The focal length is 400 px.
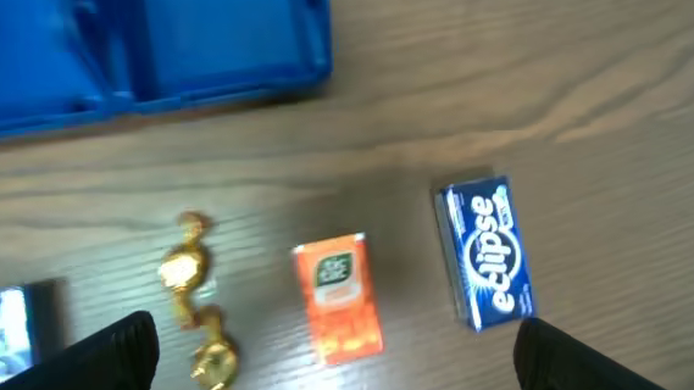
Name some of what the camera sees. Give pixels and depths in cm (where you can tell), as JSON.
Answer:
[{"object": "orange candy box", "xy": [339, 296], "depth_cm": 20.4}, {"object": "tray", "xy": [131, 48]}, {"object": "blue gum pack", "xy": [486, 255], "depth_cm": 21.2}]

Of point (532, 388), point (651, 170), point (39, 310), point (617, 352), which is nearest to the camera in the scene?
point (532, 388)

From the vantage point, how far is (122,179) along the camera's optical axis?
0.680ft

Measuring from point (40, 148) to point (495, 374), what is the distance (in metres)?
0.283

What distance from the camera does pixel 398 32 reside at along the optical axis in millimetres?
247

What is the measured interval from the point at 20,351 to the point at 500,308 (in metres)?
0.232

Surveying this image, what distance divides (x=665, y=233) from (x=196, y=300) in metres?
0.295

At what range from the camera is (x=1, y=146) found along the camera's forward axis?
198mm

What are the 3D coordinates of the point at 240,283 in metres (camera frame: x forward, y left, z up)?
(0.212, 0.058, -0.048)

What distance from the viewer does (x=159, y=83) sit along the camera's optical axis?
212 millimetres

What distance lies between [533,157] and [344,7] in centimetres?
15.1

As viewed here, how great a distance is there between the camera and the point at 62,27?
0.459 feet

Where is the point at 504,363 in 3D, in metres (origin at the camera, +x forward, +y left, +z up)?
(0.234, -0.092, -0.099)

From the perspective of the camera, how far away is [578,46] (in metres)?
0.270

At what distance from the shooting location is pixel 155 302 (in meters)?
0.203

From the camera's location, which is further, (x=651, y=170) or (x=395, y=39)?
(x=651, y=170)

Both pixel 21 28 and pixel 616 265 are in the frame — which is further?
pixel 616 265

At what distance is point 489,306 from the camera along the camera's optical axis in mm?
210
